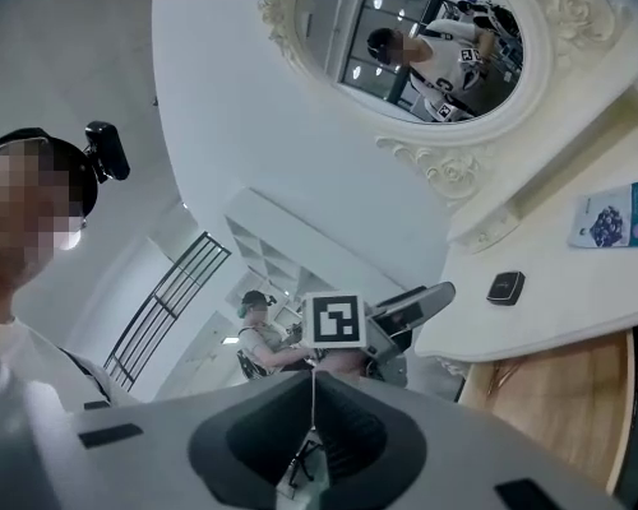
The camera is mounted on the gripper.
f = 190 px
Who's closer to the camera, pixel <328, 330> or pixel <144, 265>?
For pixel <328, 330> versus pixel <144, 265>, closer to the camera is pixel <328, 330>.
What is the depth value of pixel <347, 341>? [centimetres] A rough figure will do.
Pixel <347, 341> sits 20 centimetres from the camera.
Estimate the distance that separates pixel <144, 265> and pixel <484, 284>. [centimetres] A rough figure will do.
The segment joining pixel <144, 265> and pixel <484, 284> has a length of 490 centimetres.
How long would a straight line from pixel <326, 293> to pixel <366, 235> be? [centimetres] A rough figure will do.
Going straight from pixel <326, 293> to pixel <366, 235> covers 79 centimetres.
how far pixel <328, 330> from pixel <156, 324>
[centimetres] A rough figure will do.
In the real scene, pixel <328, 330> and pixel <156, 324> are separated by 399 centimetres, point to point.
